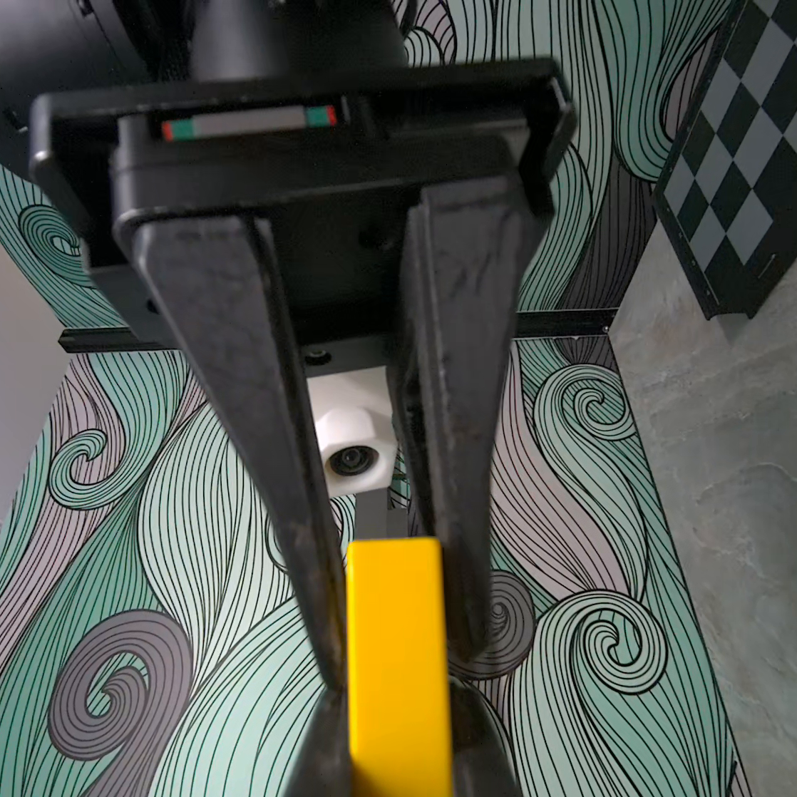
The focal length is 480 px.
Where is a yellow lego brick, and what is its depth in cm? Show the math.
Position in the image: (397, 636)
Opposite edges: (347, 695), (448, 689)
Size in pixels = √((448 − 347)² + (695 − 689)²) = 101 px
Real size ≈ 1.6 cm
Distance from the camera = focal length × real size / size in pixels = 480 × 1.6 / 101 = 7.6 cm
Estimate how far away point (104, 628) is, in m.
0.63
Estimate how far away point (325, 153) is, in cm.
8.0
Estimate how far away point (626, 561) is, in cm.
63.8
